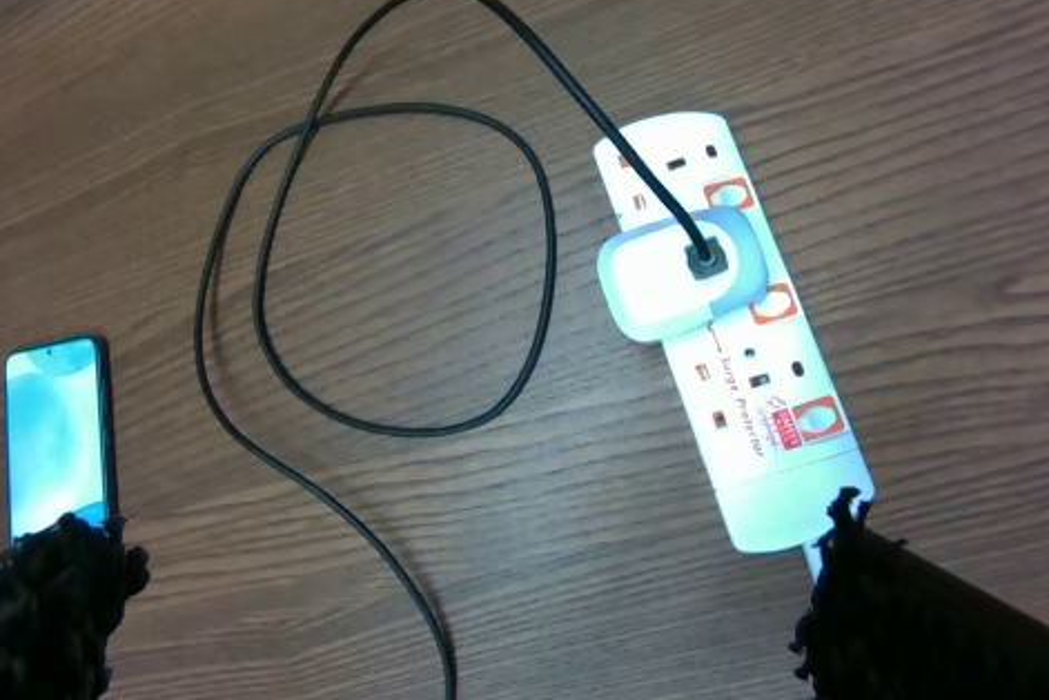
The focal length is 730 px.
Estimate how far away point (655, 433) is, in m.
0.357
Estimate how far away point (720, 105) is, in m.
0.371
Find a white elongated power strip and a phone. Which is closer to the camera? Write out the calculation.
White elongated power strip: pixel (765, 411), depth ≈ 32.0 cm
Phone: pixel (59, 373), depth ≈ 45.0 cm
Depths: 32.0 < 45.0
Closer to the camera: white elongated power strip
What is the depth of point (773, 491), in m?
0.315
